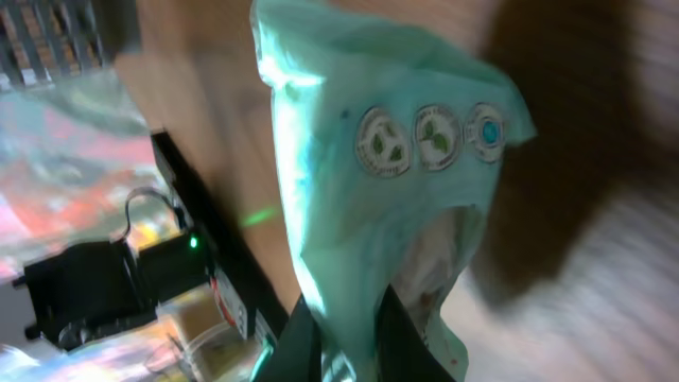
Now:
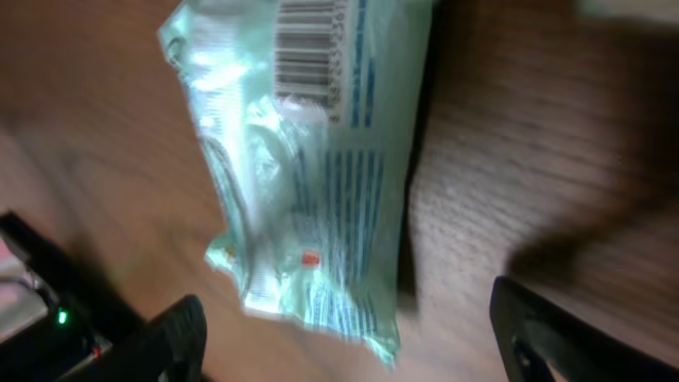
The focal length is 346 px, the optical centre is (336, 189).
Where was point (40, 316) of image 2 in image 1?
[175, 234]
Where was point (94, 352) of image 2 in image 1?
[211, 282]
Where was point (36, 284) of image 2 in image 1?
[175, 203]
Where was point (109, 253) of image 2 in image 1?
[251, 200]
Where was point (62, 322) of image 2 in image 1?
[193, 246]
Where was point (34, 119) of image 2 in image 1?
[222, 52]
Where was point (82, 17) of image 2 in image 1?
out of view
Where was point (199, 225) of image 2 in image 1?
hidden
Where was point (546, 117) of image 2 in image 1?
out of view
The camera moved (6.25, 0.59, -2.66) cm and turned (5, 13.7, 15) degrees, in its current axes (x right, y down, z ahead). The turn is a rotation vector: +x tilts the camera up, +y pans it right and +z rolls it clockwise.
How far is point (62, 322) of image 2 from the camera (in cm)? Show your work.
In image 1: (193, 246)
Lens distortion: small
Corrected for the turn = (193, 246) rotated by (-5, -13.7, -15) degrees = (108, 341)
Disparity in x = 108 - 62 = 46 px
Pixels from centre = 108 - 336 = -228 px
Depth = (focal length * move right - pixels from centre * move ahead) / disparity = (346 * 6.25 - (-228) * (-2.66)) / 46 = (2162.5 - 606.48) / 46 = 1556.02 / 46 = 33.8 cm
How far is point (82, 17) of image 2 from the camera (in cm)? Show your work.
In image 1: out of view, so can't triangulate
Estimated depth ~ 15.4 cm
